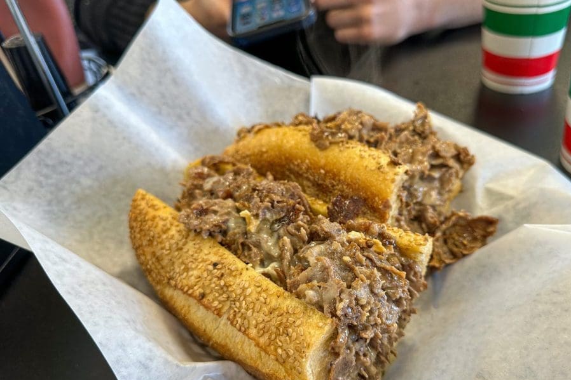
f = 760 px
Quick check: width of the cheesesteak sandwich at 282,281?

about 8.1 cm

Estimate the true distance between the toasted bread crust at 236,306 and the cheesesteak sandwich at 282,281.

about 2.4 cm

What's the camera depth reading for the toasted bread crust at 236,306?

about 35.5 cm

